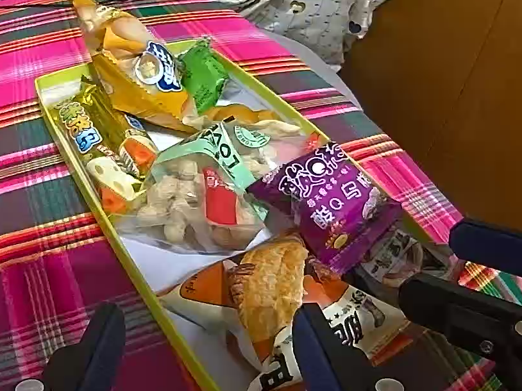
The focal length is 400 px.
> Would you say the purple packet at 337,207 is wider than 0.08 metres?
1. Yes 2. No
2
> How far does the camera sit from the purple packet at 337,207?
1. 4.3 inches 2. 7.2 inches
2
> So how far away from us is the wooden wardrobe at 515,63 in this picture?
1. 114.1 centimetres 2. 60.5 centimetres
2
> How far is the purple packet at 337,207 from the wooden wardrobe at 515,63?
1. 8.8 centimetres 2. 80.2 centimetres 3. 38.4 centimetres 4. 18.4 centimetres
2
